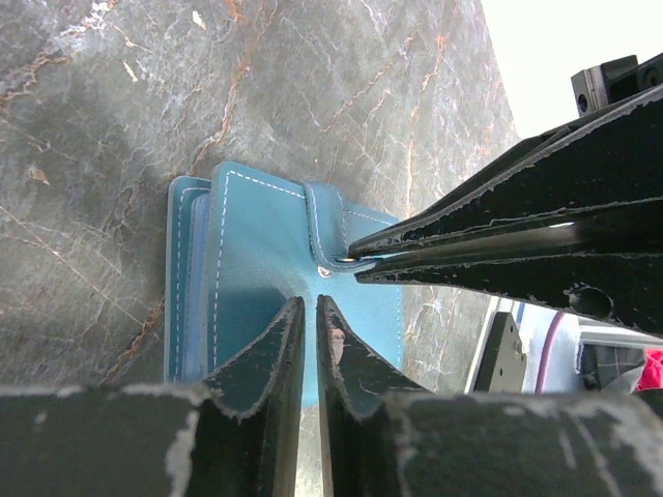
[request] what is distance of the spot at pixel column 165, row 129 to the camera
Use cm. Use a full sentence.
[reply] The spot at pixel column 165, row 129 appears at a camera distance of 13 centimeters.
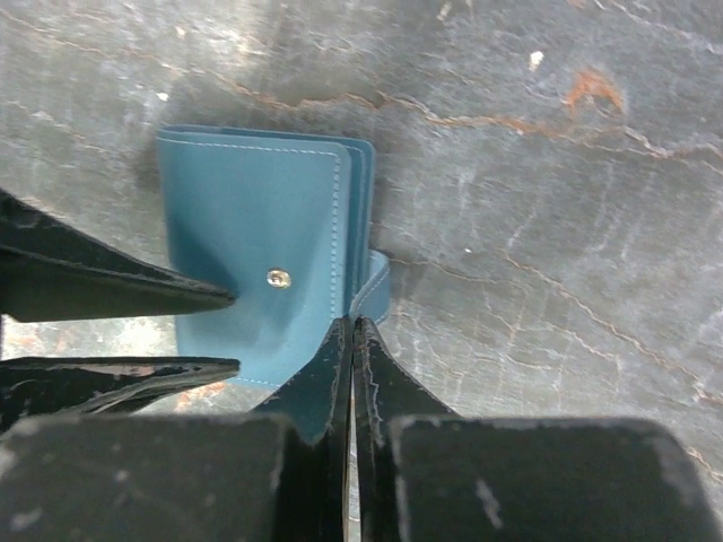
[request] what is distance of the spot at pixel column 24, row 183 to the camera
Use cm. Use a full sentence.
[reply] The spot at pixel column 24, row 183 appears at a camera distance of 21 centimeters.
